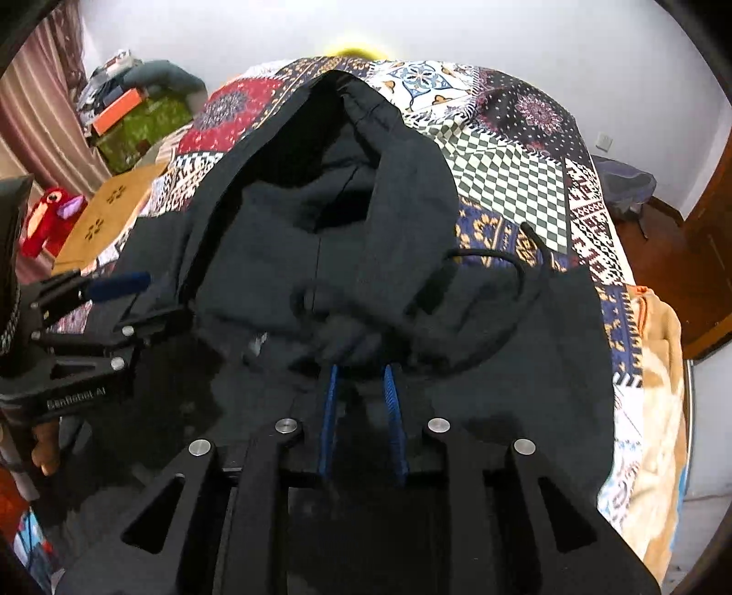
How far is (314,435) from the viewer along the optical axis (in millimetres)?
75

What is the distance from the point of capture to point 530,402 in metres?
0.148

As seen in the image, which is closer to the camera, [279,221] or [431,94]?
[279,221]

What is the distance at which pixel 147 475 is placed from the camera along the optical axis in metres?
0.138

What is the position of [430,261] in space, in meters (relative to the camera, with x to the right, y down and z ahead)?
(0.036, -0.020, 0.137)

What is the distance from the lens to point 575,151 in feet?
1.059

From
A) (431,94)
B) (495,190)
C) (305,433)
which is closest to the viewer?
(305,433)

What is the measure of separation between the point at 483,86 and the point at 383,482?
57.0cm

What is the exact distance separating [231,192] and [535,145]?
44.1cm

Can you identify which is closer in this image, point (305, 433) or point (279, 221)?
point (305, 433)

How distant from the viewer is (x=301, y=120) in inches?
7.28

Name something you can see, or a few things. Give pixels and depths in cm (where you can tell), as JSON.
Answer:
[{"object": "red plush toy", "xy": [46, 220]}, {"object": "large black hooded garment", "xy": [298, 238], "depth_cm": 15.8}, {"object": "beige blanket", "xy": [659, 357]}, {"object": "patterned bedspread", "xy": [513, 183], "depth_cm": 30.0}, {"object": "black drawstring", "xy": [497, 254]}]

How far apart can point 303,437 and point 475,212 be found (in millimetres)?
252

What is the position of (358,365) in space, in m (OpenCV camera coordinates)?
(0.001, 0.032, 0.142)

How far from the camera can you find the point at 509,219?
0.873ft

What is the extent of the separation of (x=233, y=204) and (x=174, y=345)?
0.119 metres

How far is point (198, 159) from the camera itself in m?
0.363

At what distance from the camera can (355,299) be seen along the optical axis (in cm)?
13.2
